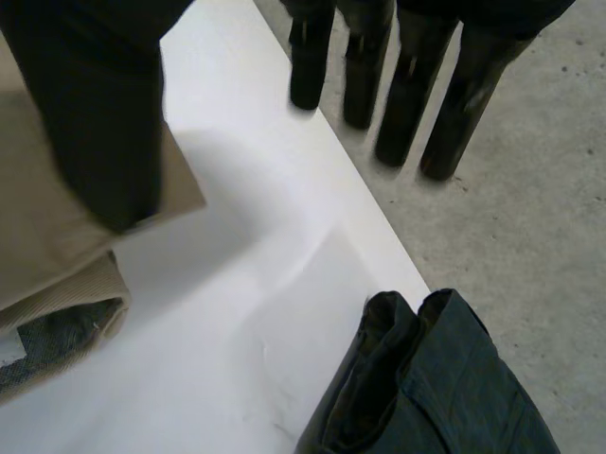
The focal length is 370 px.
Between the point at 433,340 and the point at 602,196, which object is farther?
the point at 602,196

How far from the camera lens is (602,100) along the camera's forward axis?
41.1 cm

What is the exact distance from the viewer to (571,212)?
0.454m

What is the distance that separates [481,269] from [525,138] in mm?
180

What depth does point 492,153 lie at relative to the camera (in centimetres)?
46.4

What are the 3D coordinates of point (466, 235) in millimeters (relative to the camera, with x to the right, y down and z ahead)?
(227, 15, 506)

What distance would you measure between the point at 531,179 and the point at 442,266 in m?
0.160

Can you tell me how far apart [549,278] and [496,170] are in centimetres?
16.2

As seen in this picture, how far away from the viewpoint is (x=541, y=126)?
0.438 metres

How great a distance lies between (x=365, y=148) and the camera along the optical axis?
0.517 metres

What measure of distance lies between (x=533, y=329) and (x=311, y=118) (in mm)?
419

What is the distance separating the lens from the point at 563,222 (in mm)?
460

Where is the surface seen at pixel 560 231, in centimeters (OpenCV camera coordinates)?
(32.7, 0.9, 46.4)

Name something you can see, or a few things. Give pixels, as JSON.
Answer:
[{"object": "tan cloth", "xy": [37, 217]}, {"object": "dark folded garment", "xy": [445, 378]}]

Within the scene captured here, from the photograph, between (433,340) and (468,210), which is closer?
(433,340)

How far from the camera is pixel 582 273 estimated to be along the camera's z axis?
1.543ft

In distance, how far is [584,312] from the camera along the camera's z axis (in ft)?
1.588
